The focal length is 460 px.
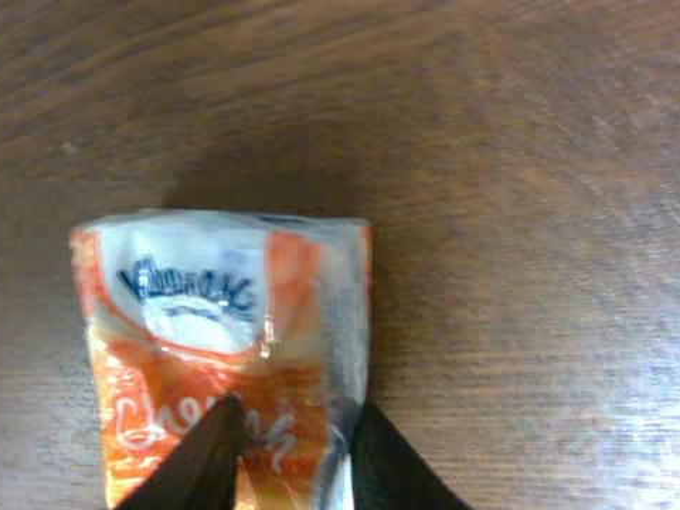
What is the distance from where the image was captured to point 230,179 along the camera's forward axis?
0.325 feet

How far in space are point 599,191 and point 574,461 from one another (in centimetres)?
5.3

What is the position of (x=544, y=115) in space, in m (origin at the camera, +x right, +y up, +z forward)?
(0.036, 0.025, 0.084)

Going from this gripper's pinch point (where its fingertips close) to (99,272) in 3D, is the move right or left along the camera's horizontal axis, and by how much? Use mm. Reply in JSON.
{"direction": "left", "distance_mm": 34}

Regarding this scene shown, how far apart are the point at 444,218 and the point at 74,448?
12.3 centimetres

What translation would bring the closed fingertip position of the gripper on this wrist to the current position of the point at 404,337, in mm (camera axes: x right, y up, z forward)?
(23, 17, 4)

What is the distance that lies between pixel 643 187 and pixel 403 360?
54mm

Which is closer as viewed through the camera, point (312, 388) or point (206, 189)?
point (312, 388)

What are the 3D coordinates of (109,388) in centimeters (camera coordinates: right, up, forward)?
(-4.4, -2.6, 8.4)

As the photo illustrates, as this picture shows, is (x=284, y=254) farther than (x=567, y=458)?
No

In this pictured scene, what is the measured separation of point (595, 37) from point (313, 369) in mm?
73

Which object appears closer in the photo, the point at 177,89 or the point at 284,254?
the point at 284,254

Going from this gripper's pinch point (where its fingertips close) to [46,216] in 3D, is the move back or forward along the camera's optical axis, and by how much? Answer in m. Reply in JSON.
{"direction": "forward", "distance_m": 0.018}

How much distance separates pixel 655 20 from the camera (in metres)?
0.08

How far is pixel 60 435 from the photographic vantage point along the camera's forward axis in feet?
0.42

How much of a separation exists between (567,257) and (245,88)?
7.1 centimetres

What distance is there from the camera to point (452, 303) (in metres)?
0.10

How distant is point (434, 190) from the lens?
9.1 centimetres

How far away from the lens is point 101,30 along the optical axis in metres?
0.10

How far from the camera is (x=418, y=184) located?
9.1 cm

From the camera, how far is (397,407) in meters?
0.10

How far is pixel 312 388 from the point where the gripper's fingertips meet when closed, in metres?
0.02

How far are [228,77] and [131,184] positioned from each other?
3.5cm

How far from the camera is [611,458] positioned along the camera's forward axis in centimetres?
9.5

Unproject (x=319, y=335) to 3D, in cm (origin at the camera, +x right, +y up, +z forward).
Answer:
(-0.4, -1.4, 7.8)
